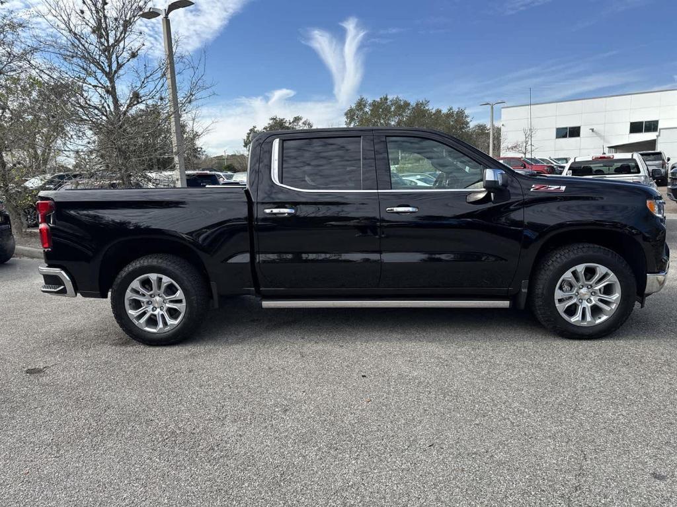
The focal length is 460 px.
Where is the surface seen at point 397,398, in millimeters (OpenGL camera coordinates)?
(393, -964, -3037)

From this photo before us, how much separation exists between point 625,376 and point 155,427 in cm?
319

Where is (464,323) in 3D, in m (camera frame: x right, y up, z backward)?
(1.22, -0.68, -4.45)

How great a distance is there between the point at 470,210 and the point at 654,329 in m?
2.09

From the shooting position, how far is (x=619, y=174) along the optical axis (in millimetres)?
10234

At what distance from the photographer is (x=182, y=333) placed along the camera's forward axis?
403 centimetres

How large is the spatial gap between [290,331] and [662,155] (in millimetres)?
27667

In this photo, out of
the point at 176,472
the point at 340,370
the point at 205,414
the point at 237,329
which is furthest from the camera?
the point at 237,329

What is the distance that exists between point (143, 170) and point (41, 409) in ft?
23.1

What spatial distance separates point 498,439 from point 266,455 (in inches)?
50.6

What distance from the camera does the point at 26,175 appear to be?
988cm

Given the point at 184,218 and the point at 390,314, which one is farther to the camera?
the point at 390,314

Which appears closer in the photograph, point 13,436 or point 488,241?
point 13,436

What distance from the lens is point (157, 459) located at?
2.46m

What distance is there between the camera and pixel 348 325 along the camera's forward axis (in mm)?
4500

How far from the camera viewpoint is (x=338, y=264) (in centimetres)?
392

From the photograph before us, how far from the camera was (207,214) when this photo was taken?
3.90 meters

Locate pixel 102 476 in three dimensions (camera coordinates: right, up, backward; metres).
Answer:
(-1.20, -1.14, -2.32)

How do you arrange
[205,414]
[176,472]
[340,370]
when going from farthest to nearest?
[340,370], [205,414], [176,472]

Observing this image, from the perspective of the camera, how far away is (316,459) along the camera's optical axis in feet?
7.97

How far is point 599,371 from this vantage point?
334 centimetres

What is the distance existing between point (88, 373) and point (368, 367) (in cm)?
219

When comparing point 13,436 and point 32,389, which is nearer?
point 13,436
